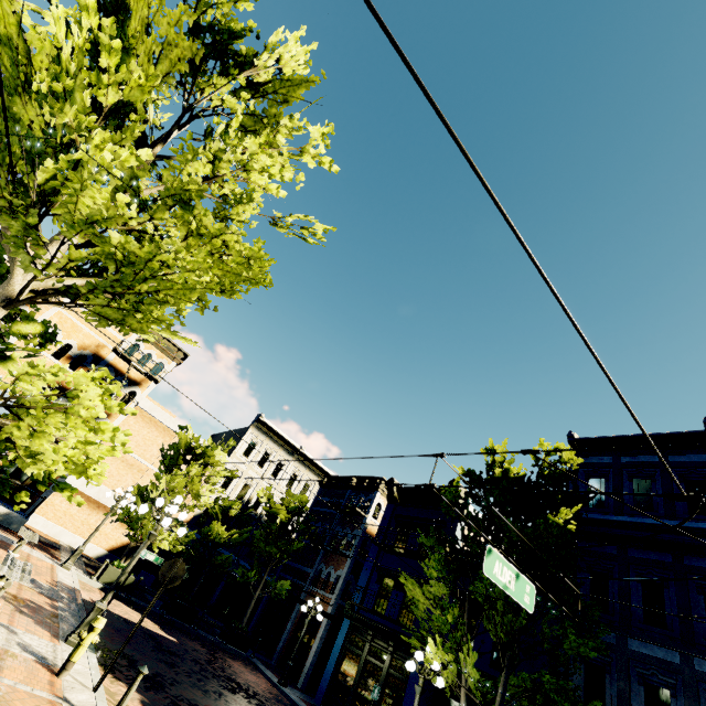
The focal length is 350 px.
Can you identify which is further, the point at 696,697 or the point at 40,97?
the point at 696,697

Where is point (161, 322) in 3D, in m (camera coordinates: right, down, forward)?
(-2.99, -0.47, 5.52)

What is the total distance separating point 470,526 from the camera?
41.4ft

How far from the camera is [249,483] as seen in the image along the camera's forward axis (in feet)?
96.8

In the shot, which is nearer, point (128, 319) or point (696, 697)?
point (128, 319)

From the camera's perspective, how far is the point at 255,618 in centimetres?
2417

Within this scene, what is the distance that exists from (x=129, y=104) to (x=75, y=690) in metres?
9.94

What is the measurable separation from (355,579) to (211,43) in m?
25.2

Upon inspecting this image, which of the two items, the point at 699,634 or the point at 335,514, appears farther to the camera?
the point at 335,514

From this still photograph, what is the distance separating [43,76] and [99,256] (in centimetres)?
182

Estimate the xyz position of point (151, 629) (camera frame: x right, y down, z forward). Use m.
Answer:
(-7.97, 10.93, 13.97)

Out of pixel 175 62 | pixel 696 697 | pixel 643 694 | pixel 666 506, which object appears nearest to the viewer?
pixel 175 62

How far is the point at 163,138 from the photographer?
18.2 ft

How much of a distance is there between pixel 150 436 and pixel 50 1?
83.2ft

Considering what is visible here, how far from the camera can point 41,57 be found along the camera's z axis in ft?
12.4

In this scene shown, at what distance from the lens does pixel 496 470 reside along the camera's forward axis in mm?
13570

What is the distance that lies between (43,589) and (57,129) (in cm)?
1362

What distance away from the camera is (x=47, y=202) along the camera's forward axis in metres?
4.04

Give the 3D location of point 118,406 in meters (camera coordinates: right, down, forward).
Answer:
(-2.92, 0.67, 4.40)

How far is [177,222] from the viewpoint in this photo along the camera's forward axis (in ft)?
16.5

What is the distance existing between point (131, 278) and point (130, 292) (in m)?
0.27

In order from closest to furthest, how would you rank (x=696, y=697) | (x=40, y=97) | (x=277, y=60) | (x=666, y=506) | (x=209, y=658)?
(x=40, y=97) → (x=277, y=60) → (x=696, y=697) → (x=666, y=506) → (x=209, y=658)

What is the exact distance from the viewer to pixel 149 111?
6.12 meters
